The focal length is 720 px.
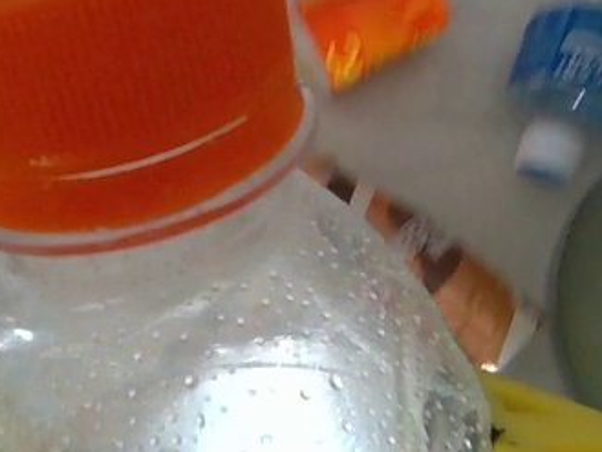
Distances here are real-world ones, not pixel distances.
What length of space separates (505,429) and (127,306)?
0.043 metres

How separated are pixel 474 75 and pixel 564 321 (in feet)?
0.490

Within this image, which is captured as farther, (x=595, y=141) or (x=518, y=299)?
(x=595, y=141)

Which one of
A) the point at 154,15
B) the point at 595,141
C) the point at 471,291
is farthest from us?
the point at 595,141

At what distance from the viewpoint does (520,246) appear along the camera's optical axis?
1.395 feet

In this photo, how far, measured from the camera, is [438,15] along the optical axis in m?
0.400

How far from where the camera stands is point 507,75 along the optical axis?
44.6cm

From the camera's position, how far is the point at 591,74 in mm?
381

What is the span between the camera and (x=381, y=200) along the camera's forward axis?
1.268 ft

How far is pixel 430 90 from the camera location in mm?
444

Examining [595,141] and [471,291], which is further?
[595,141]

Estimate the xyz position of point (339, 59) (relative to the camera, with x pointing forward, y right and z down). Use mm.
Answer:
(393, 21, -91)

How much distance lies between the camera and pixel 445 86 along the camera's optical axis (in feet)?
1.458

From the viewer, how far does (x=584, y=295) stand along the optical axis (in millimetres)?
365

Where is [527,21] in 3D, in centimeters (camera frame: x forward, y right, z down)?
(45.4, 13.8, -12.6)

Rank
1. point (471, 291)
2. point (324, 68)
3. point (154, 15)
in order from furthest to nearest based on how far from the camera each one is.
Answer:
1. point (324, 68)
2. point (471, 291)
3. point (154, 15)

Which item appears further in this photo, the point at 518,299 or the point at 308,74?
the point at 308,74

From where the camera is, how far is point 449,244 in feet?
1.220

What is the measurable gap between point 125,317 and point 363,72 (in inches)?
13.53

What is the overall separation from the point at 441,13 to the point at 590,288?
0.159m

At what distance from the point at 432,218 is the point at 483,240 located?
3.0 cm

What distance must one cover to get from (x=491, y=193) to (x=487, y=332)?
106 mm

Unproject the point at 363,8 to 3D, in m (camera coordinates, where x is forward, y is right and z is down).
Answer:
(0.390, 0.034, -0.118)
